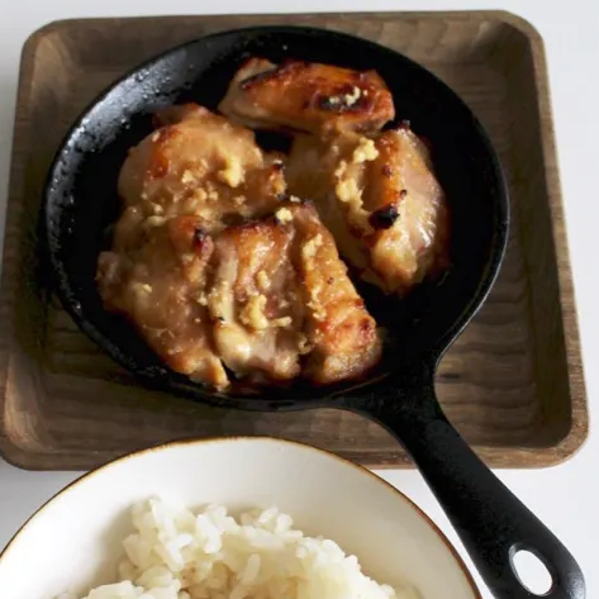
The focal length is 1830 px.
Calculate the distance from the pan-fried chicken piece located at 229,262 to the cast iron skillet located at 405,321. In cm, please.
7.2 cm

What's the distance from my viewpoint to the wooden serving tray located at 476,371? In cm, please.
68.7 cm

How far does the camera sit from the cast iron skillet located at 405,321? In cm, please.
67.7 cm

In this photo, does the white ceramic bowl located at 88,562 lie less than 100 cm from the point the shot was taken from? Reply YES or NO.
YES

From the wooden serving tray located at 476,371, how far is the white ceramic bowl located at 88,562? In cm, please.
17.0 cm

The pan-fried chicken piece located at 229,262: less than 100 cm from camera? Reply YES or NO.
YES

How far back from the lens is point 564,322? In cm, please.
67.2 cm

